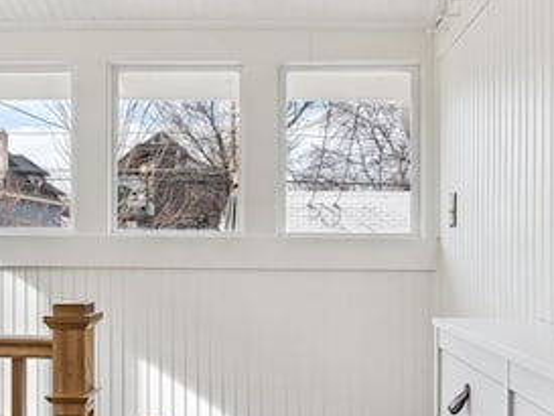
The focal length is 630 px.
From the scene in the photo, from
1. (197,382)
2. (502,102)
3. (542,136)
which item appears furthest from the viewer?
(197,382)

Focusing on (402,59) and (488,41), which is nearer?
(488,41)

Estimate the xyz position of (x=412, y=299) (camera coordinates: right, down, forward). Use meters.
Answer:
(0.57, 0.39, 2.68)

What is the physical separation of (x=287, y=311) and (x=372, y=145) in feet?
2.68

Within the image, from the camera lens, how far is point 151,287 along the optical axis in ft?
8.76

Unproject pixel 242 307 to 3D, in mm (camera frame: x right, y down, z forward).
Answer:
(-153, 429, 2670)

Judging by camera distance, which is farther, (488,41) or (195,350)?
(195,350)

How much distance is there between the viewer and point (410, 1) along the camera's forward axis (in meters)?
2.60

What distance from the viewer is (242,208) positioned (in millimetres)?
2721

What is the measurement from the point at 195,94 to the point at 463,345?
6.01 feet

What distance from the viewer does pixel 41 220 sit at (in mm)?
2765

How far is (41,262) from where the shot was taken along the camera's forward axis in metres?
2.66

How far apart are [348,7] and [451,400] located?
174 centimetres

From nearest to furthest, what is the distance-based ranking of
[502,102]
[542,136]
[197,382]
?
[542,136] < [502,102] < [197,382]

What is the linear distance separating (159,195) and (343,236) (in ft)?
2.72

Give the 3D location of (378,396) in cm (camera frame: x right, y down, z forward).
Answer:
(42, 80, 264)

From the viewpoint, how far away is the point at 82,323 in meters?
1.53

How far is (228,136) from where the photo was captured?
9.13 feet

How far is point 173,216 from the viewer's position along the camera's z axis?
276 centimetres

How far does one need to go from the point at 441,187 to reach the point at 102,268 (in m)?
1.48

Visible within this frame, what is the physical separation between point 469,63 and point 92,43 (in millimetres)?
1573

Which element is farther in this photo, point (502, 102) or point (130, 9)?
point (130, 9)

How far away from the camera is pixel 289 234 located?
8.96 ft
